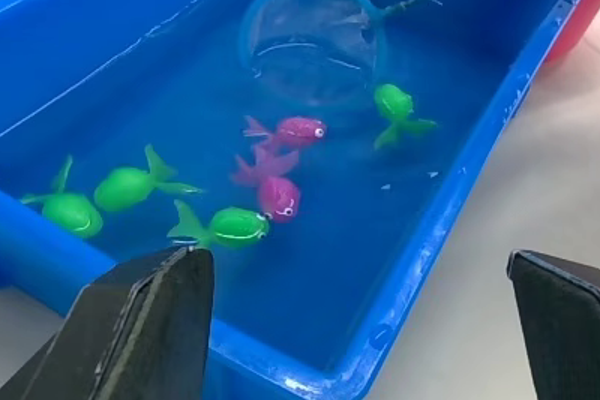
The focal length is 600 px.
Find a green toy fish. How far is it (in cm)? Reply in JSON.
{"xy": [395, 104], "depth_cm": 27.6}
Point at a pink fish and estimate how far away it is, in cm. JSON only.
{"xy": [297, 134], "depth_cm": 26.0}
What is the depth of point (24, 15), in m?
0.200
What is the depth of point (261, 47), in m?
0.294
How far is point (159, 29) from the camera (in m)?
0.264
